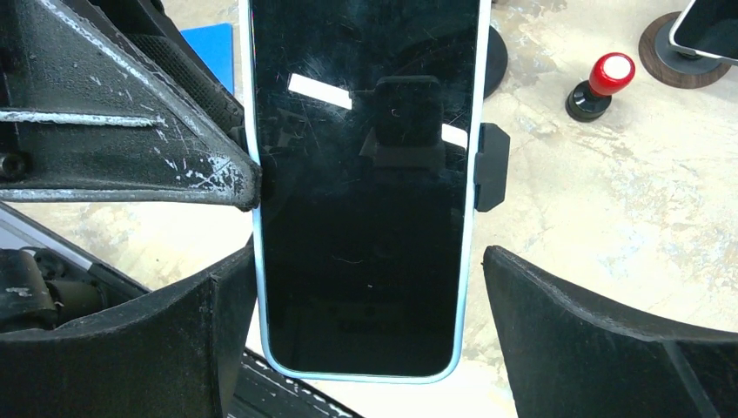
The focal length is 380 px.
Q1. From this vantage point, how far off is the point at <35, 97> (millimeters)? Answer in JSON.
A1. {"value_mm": 107}

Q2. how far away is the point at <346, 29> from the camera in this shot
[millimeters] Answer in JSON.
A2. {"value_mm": 111}

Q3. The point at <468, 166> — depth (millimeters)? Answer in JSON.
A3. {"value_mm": 121}

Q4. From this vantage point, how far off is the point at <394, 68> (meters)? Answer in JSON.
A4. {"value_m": 0.114}

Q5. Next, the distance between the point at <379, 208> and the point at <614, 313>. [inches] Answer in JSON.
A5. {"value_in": 2.8}

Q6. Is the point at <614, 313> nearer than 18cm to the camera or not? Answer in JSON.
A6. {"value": true}

